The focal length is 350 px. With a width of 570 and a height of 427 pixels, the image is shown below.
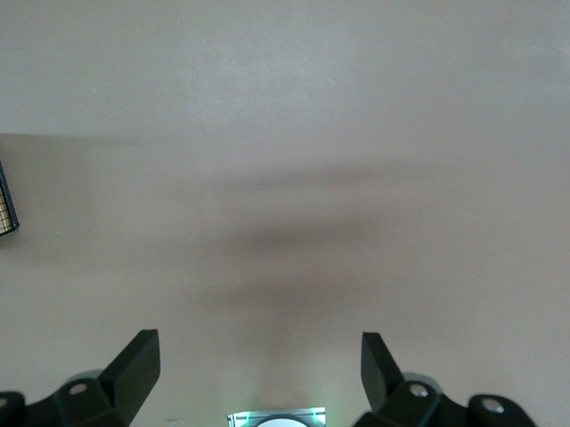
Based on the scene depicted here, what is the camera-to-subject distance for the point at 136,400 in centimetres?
12.6

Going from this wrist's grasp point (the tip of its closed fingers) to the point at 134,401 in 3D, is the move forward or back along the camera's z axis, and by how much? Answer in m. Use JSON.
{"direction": "back", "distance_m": 0.036}

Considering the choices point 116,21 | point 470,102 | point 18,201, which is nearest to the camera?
point 116,21

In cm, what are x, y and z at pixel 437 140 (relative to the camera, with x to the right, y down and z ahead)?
(23.8, -11.7, 54.3)

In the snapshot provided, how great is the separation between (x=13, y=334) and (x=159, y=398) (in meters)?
0.29

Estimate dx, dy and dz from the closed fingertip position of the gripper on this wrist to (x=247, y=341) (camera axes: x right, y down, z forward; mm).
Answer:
(-64, 176, 477)

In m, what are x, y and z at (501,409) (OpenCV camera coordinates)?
(0.058, 0.053, 0.093)

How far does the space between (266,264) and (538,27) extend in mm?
549

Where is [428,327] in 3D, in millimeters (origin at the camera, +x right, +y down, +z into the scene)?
(263, 210, 637)

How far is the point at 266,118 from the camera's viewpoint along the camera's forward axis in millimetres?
531

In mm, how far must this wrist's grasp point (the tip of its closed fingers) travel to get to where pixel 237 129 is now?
424

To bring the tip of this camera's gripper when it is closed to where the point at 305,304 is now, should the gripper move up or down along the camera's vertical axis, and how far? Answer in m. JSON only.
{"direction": "down", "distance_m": 0.102}

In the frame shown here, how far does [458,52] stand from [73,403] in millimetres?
595

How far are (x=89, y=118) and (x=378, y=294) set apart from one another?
55.8 centimetres

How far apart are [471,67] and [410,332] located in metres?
0.46

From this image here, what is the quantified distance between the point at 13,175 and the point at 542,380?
103.0 centimetres

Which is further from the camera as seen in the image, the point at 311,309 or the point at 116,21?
the point at 311,309

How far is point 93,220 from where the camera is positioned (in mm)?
574

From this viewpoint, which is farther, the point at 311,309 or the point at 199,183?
the point at 311,309

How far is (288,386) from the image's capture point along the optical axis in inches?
26.42

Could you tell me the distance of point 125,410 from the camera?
4.77 inches

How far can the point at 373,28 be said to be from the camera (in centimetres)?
49.7

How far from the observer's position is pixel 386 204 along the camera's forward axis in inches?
22.48

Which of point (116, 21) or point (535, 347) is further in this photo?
point (535, 347)

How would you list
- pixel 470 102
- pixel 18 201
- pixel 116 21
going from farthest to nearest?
pixel 18 201 > pixel 470 102 > pixel 116 21

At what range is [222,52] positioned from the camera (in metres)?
0.50

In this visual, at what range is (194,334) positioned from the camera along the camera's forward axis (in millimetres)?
636
